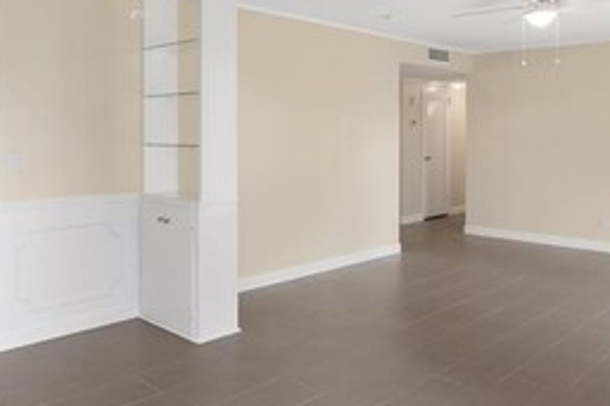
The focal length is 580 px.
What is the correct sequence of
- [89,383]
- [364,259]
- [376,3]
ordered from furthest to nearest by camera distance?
[364,259]
[376,3]
[89,383]

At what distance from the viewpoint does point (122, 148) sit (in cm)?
436

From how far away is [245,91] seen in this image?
5.22 metres

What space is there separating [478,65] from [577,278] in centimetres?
334

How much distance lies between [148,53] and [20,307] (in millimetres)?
2005

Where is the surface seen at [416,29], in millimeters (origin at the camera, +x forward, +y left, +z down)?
(6230, -1215, -1940)

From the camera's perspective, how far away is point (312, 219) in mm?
6007

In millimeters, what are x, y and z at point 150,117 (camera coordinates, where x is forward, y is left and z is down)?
(4479, 1208, -698)

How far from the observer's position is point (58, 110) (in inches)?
157

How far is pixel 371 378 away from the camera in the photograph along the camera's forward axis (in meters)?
3.55

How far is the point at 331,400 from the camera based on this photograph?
129 inches

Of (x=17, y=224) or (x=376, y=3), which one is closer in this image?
(x=17, y=224)

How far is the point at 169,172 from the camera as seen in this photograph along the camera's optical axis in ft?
15.4

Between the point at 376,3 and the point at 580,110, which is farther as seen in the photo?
the point at 580,110

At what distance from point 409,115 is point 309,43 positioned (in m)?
3.66

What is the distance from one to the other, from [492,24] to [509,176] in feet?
8.02

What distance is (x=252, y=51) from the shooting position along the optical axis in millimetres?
5228

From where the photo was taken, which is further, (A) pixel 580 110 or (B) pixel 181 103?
(A) pixel 580 110

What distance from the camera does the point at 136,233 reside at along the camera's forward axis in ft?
14.9

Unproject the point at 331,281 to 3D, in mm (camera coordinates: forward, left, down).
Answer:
(5774, -241, 697)

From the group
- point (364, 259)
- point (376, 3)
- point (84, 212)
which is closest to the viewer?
point (84, 212)

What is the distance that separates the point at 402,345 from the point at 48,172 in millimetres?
2679

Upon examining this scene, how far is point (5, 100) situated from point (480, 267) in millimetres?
4777
